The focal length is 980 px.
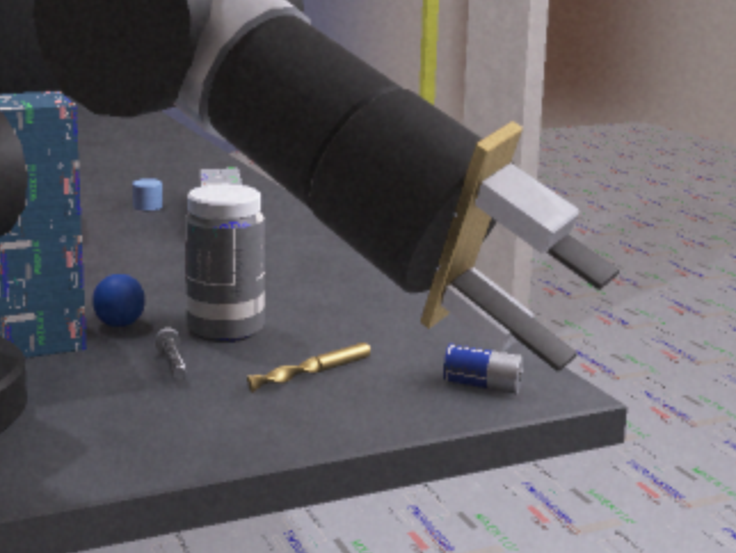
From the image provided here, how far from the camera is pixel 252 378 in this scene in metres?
0.684

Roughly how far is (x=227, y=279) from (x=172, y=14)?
0.317 meters

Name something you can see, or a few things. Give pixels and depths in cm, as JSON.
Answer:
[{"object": "jar", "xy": [225, 263], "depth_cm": 73.7}, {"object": "box", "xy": [42, 238], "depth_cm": 69.6}, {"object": "battery", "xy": [483, 369], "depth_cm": 69.8}]

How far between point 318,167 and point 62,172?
1.066ft

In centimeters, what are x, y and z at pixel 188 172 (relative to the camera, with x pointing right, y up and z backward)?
(-24.1, 13.9, -129.7)

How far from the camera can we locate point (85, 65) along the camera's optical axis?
0.482 metres

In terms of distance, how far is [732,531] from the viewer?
220.9 cm

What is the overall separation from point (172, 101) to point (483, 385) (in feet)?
1.059

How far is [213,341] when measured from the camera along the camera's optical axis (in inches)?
30.05

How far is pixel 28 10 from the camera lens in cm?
181.6

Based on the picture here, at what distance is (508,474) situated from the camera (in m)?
2.367

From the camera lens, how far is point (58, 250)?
70.4 cm

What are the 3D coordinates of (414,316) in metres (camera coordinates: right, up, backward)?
(0.037, -0.032, -0.834)

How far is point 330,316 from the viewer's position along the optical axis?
82.6 cm
